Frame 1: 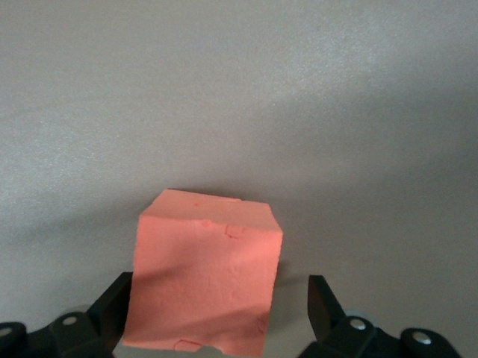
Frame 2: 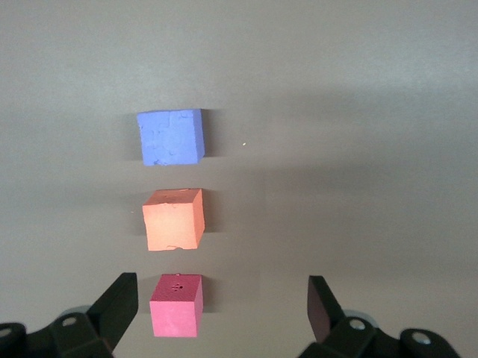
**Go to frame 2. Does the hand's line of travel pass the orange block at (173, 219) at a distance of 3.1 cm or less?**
No

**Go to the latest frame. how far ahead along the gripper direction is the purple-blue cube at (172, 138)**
That'd be 16.3 cm.

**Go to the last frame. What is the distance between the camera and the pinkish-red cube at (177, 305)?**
Maybe 38.2 cm.

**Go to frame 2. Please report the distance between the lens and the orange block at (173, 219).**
The camera is 34.5 cm from the orange block at (173, 219).

